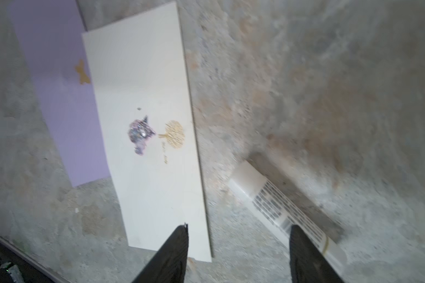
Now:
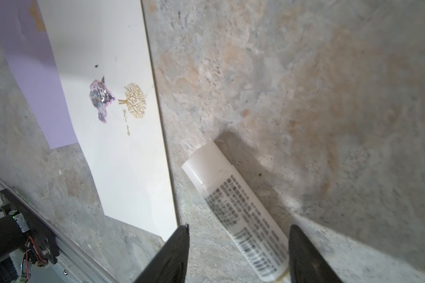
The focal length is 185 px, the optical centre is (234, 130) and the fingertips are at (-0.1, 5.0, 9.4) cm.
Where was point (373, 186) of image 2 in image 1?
[368, 179]
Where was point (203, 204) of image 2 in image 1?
[234, 217]
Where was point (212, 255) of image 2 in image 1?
[242, 266]
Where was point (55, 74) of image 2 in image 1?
[94, 117]
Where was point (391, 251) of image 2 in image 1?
[388, 228]
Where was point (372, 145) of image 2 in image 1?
[363, 150]
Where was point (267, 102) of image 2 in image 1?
[286, 127]
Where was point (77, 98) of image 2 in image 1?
[114, 136]
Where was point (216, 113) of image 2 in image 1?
[246, 139]
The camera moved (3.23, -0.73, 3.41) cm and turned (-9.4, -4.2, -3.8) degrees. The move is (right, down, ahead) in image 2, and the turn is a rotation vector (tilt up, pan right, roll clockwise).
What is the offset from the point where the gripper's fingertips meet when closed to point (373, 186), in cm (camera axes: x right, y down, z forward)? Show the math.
Same point in image 1: (368, 179)
Lens distortion: small
Without the rotation = (368, 179) rotated by (9.4, 4.2, 3.8) degrees = (382, 159)
Shift in y = 159 - 186 = -27 px
Pixels from centre = 159 - 130 = 29 px
Depth = (focal length * move down - pixels from centre * move ahead) / shift = (185 * (-0.73) - 29 * 3.41) / (-27) = (-135.05 - 98.89) / (-27) = -233.94 / (-27) = 8.7 cm
Right of the camera: about 6.6 cm
Down from the camera: about 2.4 cm
From the fingertips = (right, down, depth) - fingertips = (6.6, 2.4, 8.7) - (-0.1, 5.0, 9.4) = (6.7, -2.6, -0.7) cm
Between the fingers? no
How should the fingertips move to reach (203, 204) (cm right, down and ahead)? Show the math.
Same point in image 1: (234, 217)
Lens distortion: small
Without the rotation = (234, 217) rotated by (9.4, 4.2, 3.8) degrees = (243, 183)
Shift in x = 243 - 203 = 40 px
Pixels from centre = 243 - 234 = 9 px
Depth = (focal length * move right - pixels from centre * move ahead) / shift = (185 * 3.23 - 9 * 3.41) / 40 = (597.55 - 30.69) / 40 = 566.86 / 40 = 14.2 cm
Right of the camera: about -2.4 cm
Down from the camera: about 5.3 cm
From the fingertips = (right, down, depth) - fingertips = (-2.4, 5.3, 14.2) - (-0.1, 5.0, 9.4) = (-2.3, 0.3, 4.8) cm
Between the fingers? no
